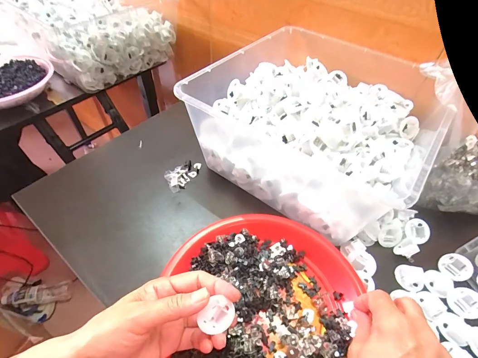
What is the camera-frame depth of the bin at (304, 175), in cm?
41.9
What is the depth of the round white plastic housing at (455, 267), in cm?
34.3
